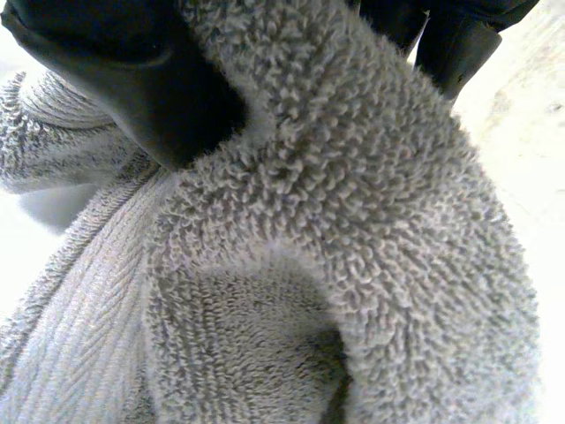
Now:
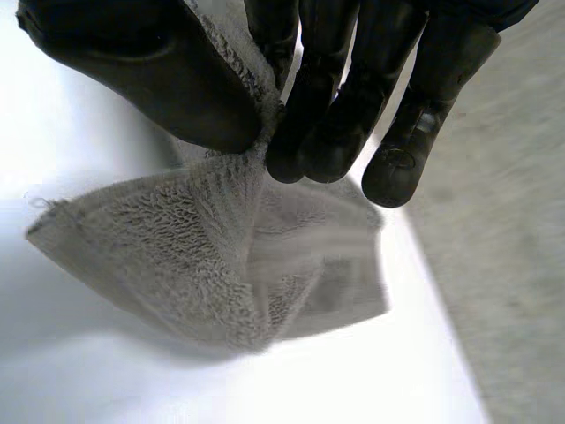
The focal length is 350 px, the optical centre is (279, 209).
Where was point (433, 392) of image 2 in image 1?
out of view
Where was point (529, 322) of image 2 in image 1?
out of view
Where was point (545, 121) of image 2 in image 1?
out of view
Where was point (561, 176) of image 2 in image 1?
out of view
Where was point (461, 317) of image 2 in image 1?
out of view
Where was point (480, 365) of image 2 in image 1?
out of view
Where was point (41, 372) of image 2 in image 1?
out of view
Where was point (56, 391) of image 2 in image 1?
out of view
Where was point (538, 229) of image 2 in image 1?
out of view
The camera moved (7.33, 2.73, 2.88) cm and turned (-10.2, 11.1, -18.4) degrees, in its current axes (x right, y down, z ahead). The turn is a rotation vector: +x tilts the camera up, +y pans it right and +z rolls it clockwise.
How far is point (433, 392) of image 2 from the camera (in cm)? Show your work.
Same point in image 1: out of view, so can't triangulate
Depth by eye: about 44.7 cm
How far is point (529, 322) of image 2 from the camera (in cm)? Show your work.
Same point in image 1: out of view, so can't triangulate
Depth by eye: about 52.9 cm
